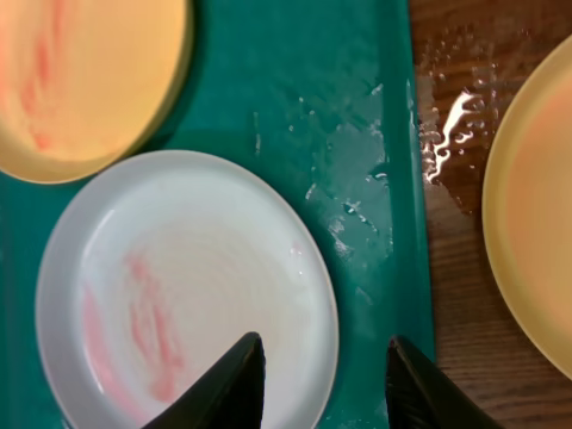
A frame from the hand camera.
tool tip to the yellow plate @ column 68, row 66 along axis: 7.5 inches.
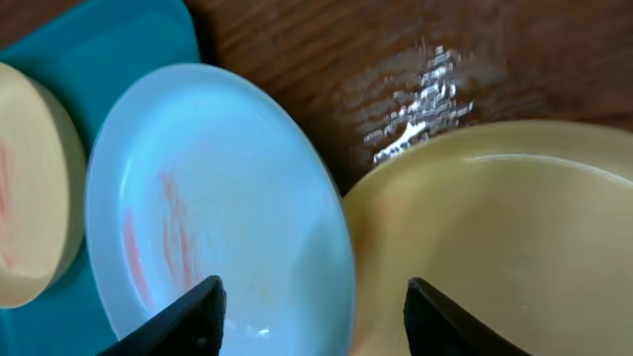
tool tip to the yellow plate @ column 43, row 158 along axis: 6.0 inches.
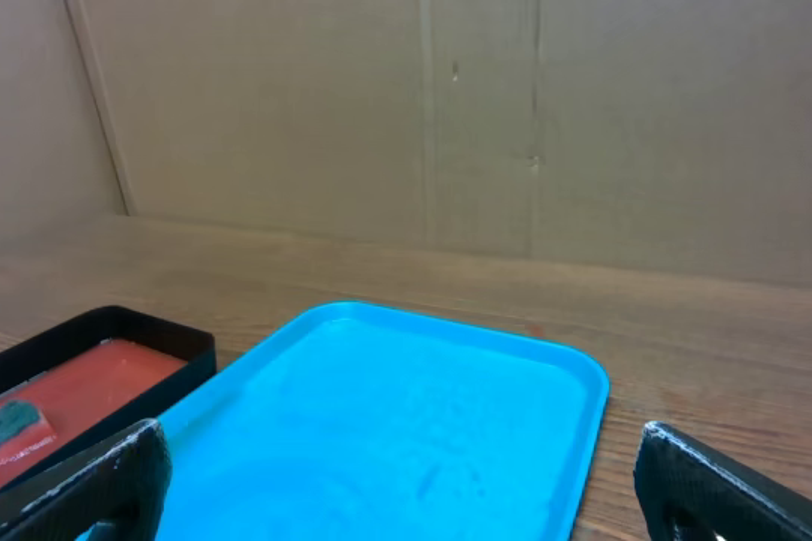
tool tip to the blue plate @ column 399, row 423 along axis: 8.3 inches.
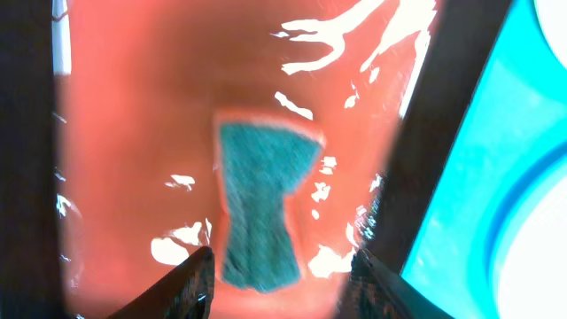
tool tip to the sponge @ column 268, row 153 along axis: 1.8 inches.
